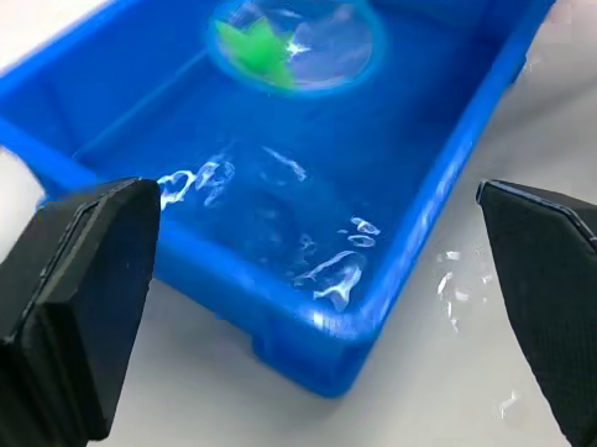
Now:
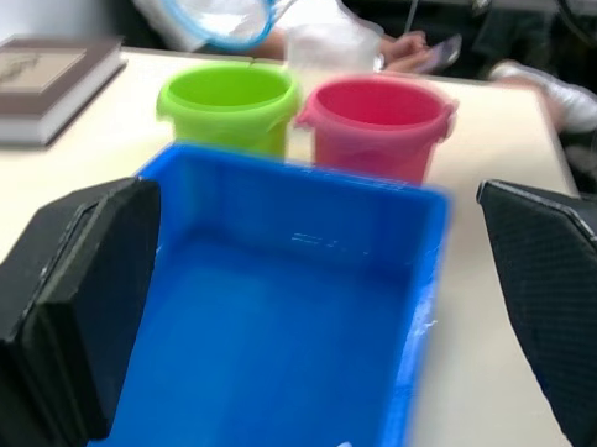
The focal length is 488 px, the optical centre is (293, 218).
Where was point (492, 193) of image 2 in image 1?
on the gripper
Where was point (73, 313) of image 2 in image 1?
on the gripper
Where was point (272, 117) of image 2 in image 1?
out of view
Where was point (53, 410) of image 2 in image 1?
on the gripper
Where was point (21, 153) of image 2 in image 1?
out of view
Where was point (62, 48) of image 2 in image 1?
out of view
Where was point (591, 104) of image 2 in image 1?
out of view
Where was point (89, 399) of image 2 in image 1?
on the gripper
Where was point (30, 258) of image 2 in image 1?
on the gripper
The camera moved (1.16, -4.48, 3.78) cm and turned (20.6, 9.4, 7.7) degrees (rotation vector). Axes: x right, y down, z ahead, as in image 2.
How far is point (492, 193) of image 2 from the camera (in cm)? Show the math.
Same point in image 1: it moves with the camera, so can't triangulate
Depth ≈ 9.7 cm
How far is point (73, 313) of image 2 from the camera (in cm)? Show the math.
Same point in image 1: it moves with the camera, so can't triangulate
Depth ≈ 5.8 cm
